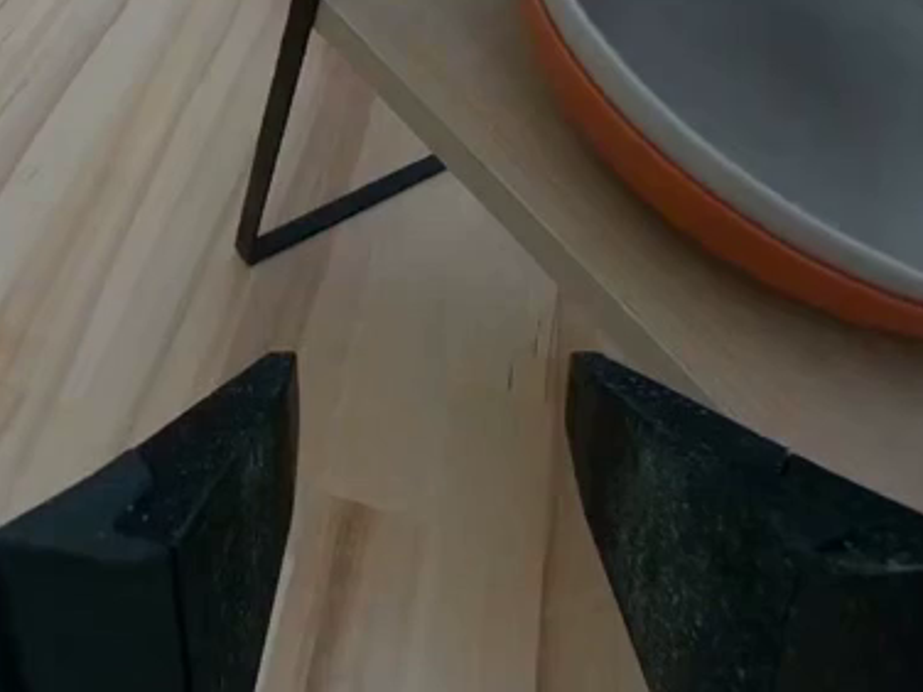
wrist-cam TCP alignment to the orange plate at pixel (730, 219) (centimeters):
7 right; 0 up
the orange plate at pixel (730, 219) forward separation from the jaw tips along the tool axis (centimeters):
7
